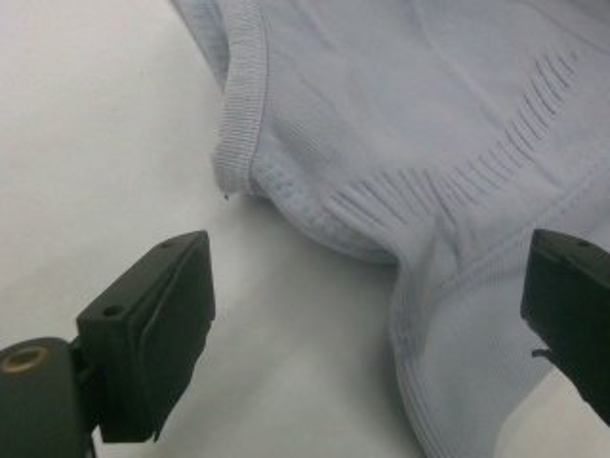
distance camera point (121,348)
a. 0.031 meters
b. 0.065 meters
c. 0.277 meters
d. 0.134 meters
b. 0.065 meters
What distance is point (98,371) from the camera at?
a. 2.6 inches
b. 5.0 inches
a. 2.6 inches
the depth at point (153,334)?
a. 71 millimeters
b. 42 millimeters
a. 71 millimeters
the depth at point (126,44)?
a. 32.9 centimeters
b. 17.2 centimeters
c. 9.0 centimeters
b. 17.2 centimeters
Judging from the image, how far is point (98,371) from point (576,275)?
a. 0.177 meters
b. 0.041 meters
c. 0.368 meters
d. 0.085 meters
d. 0.085 meters
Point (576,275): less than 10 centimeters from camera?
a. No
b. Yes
b. Yes
